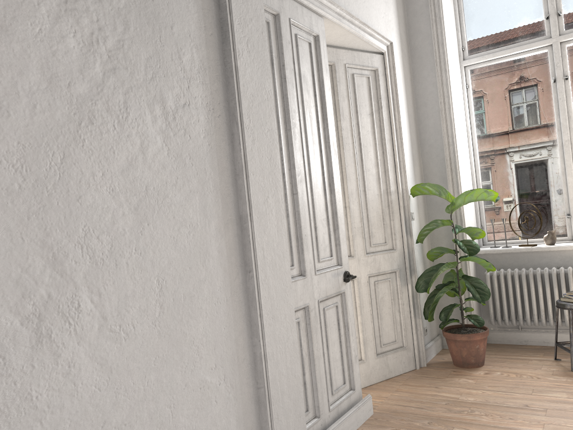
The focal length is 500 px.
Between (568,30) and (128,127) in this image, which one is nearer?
(128,127)

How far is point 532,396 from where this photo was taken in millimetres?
3515

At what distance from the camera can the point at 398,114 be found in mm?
4457

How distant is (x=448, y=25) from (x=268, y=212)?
11.1 ft

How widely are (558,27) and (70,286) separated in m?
4.93

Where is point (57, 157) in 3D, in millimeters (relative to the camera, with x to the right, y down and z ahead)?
(-780, -210, 1694)

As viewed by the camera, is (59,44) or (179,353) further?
(179,353)

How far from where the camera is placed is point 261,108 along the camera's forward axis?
273cm

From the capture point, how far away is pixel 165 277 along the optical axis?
205 centimetres

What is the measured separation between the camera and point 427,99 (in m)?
4.93

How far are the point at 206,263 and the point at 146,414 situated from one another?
2.21 ft

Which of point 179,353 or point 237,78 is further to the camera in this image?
point 237,78

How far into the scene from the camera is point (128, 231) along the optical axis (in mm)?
1913

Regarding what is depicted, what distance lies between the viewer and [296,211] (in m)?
3.00

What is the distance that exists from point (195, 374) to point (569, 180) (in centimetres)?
413

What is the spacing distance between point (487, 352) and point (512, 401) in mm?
1235

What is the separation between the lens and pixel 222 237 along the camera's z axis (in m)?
2.37

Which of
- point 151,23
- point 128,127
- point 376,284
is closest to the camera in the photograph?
point 128,127

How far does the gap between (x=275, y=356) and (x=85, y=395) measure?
1.13 metres

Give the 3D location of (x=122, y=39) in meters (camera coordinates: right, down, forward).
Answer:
(-0.65, -0.71, 1.97)

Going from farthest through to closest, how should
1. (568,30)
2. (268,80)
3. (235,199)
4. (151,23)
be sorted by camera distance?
1. (568,30)
2. (268,80)
3. (235,199)
4. (151,23)

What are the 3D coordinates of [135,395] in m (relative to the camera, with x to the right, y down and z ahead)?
(-0.57, 0.66, 1.87)

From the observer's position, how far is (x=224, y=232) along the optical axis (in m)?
2.38
